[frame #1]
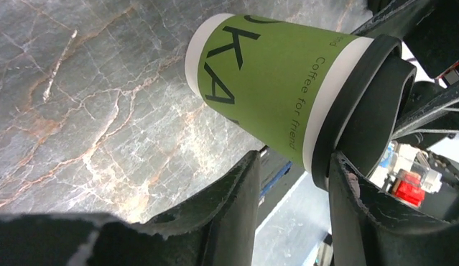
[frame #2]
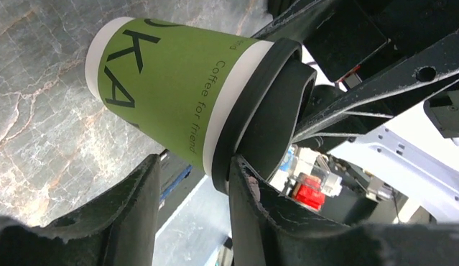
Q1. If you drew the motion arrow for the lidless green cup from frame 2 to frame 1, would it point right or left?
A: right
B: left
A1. A

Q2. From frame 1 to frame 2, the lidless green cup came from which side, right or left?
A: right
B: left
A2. A

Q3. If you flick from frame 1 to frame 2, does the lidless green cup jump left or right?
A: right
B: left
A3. B

